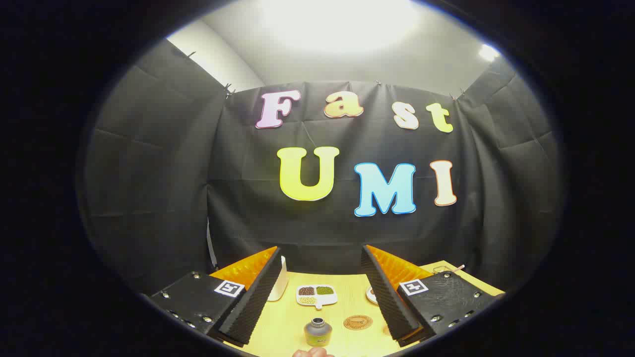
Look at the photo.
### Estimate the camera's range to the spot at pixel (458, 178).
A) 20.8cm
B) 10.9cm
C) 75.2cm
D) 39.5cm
C

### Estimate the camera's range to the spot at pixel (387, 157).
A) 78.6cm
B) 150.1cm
A

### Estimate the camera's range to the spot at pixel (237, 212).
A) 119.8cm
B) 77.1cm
B

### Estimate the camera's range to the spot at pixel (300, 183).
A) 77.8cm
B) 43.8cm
A

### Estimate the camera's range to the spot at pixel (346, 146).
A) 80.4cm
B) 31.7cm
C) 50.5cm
A

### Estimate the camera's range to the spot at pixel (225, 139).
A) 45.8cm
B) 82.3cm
B

